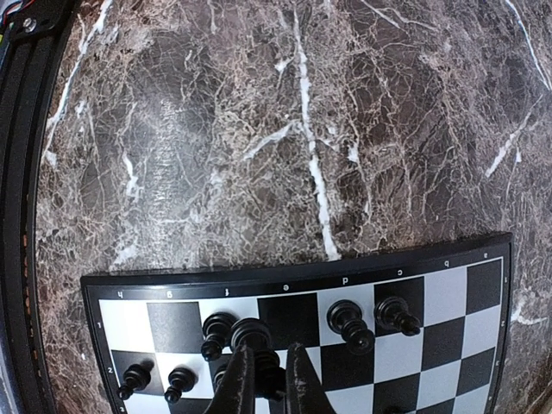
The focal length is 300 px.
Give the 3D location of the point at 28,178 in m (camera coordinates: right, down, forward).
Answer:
(-0.180, -0.022, 0.171)

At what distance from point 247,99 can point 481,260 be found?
0.18m

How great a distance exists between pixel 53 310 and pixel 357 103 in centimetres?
25.4

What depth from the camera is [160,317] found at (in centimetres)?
15.1

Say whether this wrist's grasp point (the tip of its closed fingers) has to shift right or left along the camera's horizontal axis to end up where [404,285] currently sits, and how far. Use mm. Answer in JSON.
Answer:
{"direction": "right", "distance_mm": 76}

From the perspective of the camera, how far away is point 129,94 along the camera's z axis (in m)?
0.17

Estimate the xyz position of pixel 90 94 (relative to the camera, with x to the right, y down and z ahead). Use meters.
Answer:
(-0.125, -0.080, 0.173)

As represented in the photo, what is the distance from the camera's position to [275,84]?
0.560 ft

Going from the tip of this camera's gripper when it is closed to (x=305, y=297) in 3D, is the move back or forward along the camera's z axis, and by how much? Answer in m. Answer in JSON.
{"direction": "forward", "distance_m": 0.056}

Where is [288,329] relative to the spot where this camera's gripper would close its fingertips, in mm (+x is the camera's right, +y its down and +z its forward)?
(11, 13, 55)

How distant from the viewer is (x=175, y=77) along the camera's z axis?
0.17 meters

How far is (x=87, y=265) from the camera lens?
16.9 centimetres

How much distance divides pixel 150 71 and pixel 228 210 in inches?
4.23

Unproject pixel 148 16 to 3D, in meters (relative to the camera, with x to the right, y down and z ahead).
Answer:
(-0.087, -0.140, 0.174)

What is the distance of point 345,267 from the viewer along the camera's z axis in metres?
0.15

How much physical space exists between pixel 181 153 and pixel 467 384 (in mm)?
244

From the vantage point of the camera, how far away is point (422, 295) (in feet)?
0.49

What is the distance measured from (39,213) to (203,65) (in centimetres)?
15.7

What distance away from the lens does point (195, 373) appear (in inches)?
5.87

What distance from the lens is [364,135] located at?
0.17m

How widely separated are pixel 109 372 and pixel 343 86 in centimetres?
23.5

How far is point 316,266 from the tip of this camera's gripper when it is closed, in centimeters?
6.6
